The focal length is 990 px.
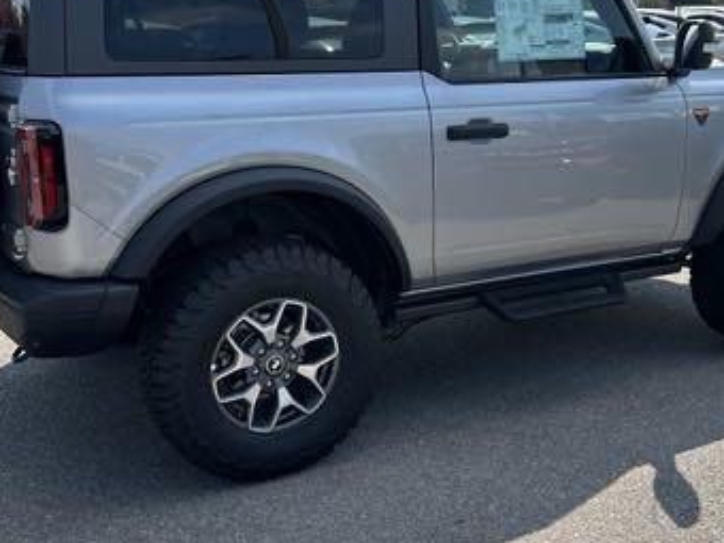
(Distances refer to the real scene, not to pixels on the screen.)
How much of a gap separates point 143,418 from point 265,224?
1.05 meters

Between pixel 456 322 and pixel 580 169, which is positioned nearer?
pixel 580 169

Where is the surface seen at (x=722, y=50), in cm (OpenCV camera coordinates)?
(707, -434, 1923)

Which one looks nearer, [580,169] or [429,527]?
[429,527]

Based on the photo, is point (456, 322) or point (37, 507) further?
point (456, 322)

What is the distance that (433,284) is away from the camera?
3.81m

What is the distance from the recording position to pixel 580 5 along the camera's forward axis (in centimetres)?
402

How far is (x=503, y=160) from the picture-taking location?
12.3 ft

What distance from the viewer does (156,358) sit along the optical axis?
10.6 feet

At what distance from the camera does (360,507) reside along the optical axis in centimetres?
328

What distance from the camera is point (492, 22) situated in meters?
3.81

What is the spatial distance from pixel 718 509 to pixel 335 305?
1.42 metres

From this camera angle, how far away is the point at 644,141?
13.4 feet

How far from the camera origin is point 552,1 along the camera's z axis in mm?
3961

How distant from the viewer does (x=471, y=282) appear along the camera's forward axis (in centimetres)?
391

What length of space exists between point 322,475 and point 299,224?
899 millimetres

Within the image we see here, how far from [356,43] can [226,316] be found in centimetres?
108

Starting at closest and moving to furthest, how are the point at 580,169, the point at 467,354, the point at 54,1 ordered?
the point at 54,1
the point at 580,169
the point at 467,354

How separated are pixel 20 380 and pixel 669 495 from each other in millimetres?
2786

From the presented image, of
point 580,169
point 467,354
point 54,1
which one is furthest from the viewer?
point 467,354

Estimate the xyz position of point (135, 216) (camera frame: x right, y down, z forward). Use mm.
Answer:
(-713, -175, 3116)

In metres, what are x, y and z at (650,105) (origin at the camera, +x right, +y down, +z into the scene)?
(1.20, -0.69, 4.11)

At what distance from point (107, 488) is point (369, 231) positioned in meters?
1.29
